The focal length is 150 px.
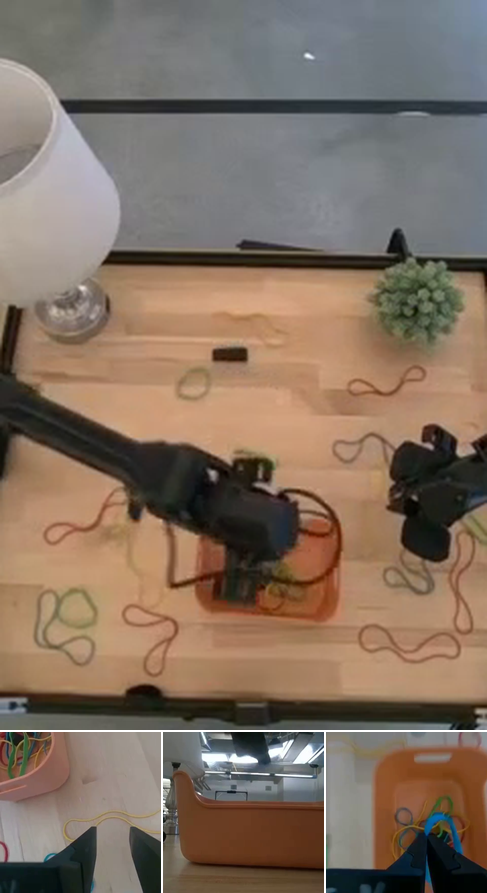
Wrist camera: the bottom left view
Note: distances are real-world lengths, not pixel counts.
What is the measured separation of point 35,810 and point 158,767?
18.6 cm

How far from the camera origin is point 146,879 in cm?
7.5

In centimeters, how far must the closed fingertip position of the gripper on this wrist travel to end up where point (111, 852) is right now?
8.7

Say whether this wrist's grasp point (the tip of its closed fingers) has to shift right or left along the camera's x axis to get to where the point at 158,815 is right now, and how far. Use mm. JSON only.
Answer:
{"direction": "right", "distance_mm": 75}

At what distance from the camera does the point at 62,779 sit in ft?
0.65

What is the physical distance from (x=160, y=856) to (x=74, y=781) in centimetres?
17.3

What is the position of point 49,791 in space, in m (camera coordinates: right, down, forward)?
(-0.042, -0.030, 0.209)

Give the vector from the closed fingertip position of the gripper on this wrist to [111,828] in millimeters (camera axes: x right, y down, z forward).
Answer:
(18, 4, 83)

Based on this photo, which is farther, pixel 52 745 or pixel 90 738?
pixel 90 738

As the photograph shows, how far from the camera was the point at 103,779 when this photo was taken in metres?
0.20

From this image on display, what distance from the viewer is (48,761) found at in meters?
0.14

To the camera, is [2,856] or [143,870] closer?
[143,870]

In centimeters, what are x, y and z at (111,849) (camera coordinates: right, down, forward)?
(4.1, 4.8, 18.6)

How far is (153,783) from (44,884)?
0.19m

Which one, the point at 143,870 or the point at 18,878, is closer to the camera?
the point at 18,878

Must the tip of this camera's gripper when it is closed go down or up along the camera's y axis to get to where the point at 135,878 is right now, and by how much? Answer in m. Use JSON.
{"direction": "down", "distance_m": 0.064}

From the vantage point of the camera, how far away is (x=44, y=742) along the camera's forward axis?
0.749 feet

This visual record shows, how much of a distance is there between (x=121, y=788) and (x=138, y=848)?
124 mm

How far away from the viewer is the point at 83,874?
0.220ft

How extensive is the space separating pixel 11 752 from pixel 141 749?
0.629 ft

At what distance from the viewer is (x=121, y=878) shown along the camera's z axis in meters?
0.18

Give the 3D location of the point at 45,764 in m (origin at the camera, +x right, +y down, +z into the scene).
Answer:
(-0.032, -0.045, 0.142)

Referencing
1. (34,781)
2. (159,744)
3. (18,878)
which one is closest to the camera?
(18,878)

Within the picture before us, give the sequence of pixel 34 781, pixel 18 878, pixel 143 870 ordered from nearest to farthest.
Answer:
pixel 18 878 < pixel 143 870 < pixel 34 781

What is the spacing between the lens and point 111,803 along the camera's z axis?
0.640ft

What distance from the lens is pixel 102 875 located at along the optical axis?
0.606 feet

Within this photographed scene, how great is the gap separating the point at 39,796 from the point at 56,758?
0.09 metres
